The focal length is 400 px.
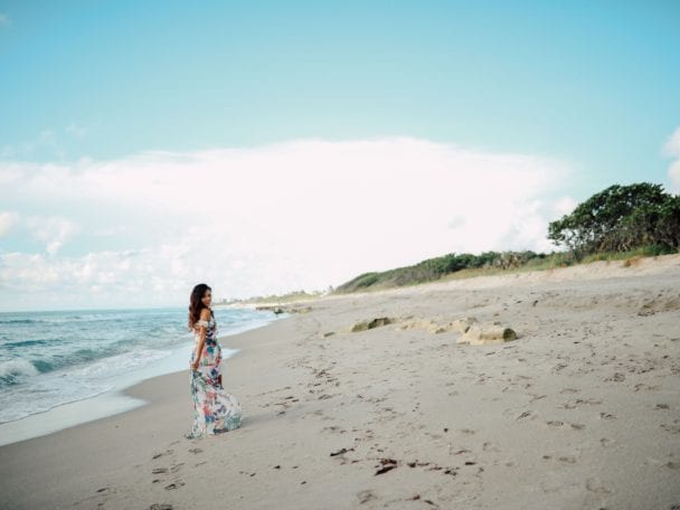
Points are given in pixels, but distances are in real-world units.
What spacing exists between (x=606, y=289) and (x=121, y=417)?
14160 mm

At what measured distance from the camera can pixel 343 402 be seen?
6051 millimetres

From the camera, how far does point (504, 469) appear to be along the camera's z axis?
320 centimetres

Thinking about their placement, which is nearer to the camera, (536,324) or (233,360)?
(536,324)

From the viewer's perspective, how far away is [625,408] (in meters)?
3.95

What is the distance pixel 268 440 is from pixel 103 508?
1.73m

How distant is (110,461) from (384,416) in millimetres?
3495

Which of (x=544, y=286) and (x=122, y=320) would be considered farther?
(x=122, y=320)

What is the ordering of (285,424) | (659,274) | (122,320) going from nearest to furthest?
(285,424) → (659,274) → (122,320)

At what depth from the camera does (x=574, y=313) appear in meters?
10.8

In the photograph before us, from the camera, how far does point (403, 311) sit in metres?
21.1

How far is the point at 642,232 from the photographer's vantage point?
79.3ft

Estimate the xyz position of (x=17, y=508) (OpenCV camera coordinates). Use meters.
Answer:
(-3.26, 2.57, 4.20)

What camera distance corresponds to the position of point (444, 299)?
22.8 metres

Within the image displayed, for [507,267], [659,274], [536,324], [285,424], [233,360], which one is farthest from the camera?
[507,267]

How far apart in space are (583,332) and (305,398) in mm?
5869

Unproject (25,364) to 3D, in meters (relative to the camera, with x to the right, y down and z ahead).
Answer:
(-10.69, 3.72, 14.10)

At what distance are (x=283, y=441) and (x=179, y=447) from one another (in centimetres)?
150

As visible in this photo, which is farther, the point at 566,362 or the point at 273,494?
the point at 566,362

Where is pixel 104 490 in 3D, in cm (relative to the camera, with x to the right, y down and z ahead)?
(-243, 244, 425)

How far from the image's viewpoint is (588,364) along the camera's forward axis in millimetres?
5827

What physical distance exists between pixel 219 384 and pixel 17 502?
239 centimetres

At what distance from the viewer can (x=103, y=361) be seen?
16147 mm
